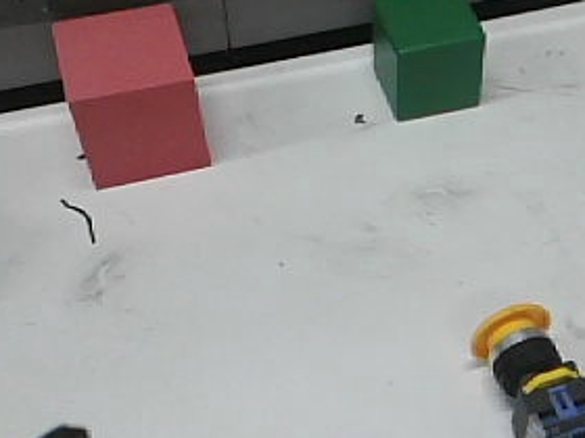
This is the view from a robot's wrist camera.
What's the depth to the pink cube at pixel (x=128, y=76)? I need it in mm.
Depth: 479 mm.
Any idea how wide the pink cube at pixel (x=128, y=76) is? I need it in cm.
My estimate is 6 cm.
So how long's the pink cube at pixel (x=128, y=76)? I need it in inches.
Approximately 3 in.
